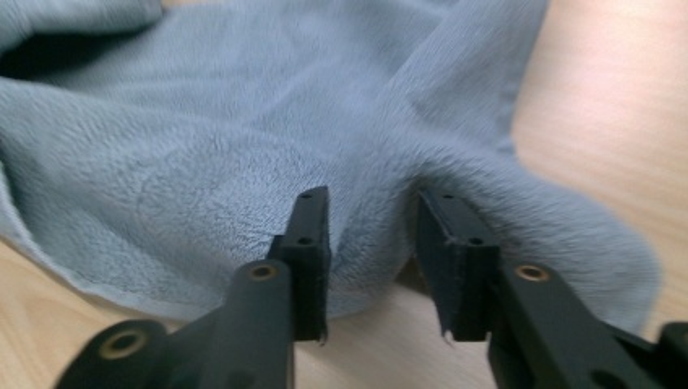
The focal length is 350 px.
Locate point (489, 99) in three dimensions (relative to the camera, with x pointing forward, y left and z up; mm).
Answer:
(176, -73, 47)

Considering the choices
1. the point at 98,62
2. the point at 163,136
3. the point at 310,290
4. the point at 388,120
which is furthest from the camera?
the point at 98,62

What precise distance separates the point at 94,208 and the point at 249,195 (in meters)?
0.077

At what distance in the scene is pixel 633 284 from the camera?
0.098 m

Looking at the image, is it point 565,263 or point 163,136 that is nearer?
point 565,263

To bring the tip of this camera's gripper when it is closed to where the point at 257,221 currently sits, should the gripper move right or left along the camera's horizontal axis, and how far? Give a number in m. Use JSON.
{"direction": "left", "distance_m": 0.045}

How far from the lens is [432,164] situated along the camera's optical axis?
10.4 centimetres

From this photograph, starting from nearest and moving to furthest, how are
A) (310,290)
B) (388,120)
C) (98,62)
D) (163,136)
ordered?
(310,290) → (388,120) → (163,136) → (98,62)

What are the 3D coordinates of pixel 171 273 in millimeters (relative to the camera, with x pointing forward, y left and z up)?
(158, 77, -36)

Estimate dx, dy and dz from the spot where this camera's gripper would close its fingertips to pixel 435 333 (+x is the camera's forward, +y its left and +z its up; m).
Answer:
(0.033, -0.029, -0.051)

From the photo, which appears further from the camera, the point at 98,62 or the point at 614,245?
the point at 98,62

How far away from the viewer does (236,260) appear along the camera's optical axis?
137mm

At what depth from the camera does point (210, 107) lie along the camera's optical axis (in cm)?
21.8

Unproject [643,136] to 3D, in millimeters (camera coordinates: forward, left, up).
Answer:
(188, -161, 31)

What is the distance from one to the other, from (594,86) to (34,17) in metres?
0.362

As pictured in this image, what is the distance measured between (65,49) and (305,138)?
23.0 centimetres

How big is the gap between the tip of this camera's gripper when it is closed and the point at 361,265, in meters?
0.018

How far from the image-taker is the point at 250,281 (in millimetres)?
67

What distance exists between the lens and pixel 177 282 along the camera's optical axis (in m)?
0.154

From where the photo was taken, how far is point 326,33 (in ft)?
0.812

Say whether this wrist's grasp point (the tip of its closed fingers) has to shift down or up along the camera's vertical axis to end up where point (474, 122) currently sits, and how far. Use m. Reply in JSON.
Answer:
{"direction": "up", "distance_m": 0.041}

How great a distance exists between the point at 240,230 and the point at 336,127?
82 millimetres

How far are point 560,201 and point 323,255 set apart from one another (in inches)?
2.77

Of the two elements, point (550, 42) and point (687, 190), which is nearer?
point (687, 190)

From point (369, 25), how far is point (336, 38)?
0.078ft

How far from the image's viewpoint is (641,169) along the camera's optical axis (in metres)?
0.177

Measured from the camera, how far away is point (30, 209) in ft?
0.575
